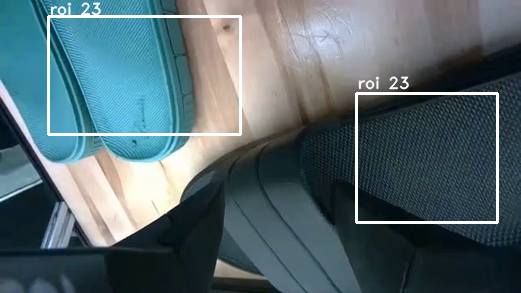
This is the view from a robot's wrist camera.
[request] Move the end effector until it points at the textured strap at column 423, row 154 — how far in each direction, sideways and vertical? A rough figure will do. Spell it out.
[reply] right: fifty-four millimetres, up: fifteen millimetres
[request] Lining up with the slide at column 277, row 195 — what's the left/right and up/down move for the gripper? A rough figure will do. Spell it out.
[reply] left: two millimetres, down: seven millimetres
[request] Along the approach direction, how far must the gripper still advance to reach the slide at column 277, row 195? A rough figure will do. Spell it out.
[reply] seven millimetres
